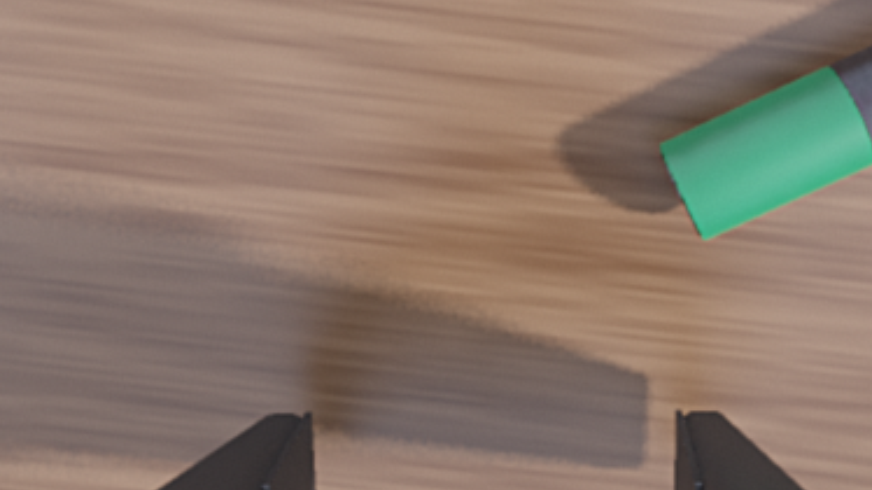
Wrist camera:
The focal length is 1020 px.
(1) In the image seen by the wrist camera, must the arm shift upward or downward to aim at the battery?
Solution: Up.
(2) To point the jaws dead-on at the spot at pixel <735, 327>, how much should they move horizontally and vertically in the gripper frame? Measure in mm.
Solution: Right by 35 mm, then up by 17 mm.
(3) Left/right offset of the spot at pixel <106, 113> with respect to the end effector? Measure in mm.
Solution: Left by 55 mm.
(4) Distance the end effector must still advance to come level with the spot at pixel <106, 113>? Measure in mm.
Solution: 8 mm.
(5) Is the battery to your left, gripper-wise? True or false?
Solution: False.
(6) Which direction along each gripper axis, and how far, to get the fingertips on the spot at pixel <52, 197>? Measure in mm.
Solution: Left by 64 mm, then up by 36 mm, then forward by 9 mm.
